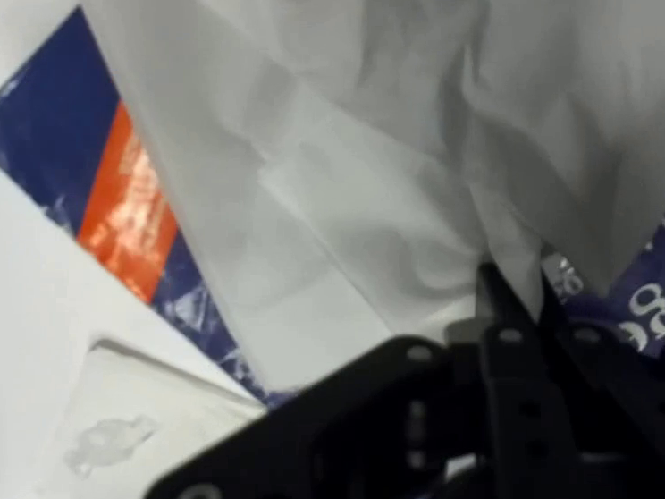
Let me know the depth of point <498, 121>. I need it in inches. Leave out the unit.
5.8
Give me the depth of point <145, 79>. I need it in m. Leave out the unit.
0.157
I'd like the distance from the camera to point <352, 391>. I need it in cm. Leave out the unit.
10.9
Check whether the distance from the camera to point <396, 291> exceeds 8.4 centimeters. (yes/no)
Yes.
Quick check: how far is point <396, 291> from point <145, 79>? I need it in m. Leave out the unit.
0.079
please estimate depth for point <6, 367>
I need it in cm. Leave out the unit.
25.2
